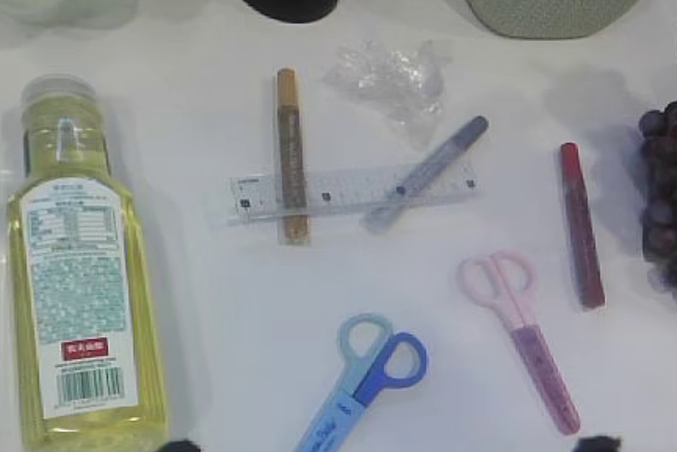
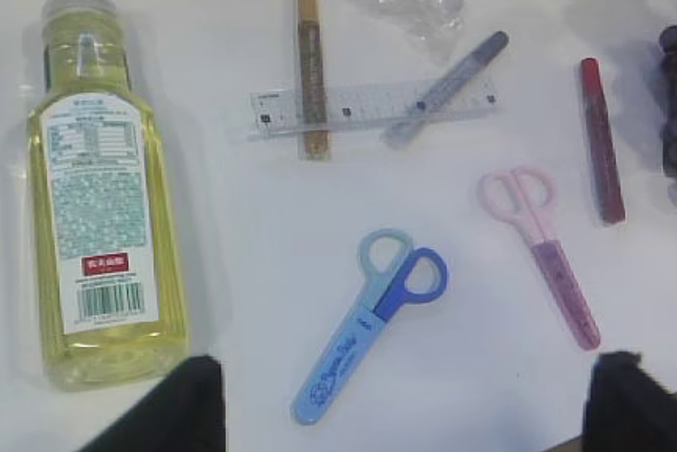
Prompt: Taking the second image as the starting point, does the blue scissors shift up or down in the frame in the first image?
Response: down

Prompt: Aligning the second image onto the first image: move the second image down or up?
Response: down

